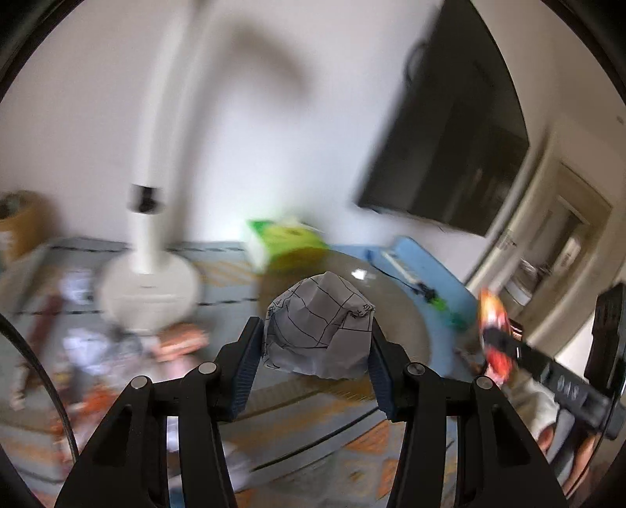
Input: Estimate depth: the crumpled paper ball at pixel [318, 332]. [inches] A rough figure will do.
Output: 4 inches
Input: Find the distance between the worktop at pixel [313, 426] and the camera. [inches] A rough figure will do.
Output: 9 inches
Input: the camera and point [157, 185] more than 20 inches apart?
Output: no
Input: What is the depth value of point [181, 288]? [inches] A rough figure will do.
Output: 12 inches
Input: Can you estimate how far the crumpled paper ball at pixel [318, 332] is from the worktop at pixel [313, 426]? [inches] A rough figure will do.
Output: 8 inches
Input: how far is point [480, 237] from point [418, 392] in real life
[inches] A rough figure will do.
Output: 63 inches
